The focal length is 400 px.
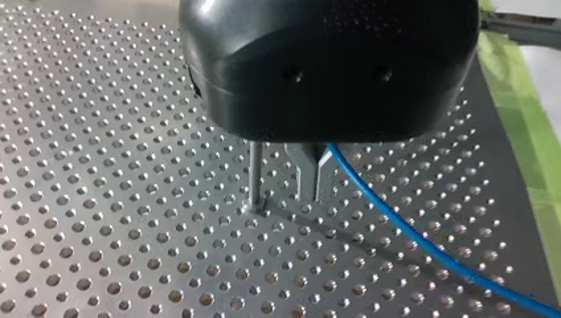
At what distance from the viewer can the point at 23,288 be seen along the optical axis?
0.258m

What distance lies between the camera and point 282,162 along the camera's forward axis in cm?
34.0

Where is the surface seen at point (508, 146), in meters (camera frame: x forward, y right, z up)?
(0.373, 0.207, 0.023)

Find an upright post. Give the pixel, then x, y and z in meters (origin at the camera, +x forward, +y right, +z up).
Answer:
(256, 176), at (0.283, -0.021, -0.004)

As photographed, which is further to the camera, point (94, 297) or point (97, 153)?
point (97, 153)

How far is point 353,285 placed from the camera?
0.278 meters

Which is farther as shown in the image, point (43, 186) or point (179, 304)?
point (43, 186)

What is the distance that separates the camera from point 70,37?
0.417 metres

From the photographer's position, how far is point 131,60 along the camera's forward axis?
1.321ft

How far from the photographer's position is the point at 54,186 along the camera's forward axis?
1.012 ft

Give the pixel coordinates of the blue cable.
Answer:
[400, 225]

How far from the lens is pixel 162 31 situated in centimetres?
43.5

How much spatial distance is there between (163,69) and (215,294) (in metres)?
0.236

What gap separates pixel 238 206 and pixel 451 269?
6.44 inches

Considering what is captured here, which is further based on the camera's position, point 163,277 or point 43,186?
point 43,186

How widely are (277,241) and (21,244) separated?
17.6cm

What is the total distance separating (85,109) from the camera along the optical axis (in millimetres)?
358

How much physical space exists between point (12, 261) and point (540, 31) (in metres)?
0.616

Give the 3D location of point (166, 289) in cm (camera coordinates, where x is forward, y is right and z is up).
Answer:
(26.6, -7.8, -7.8)
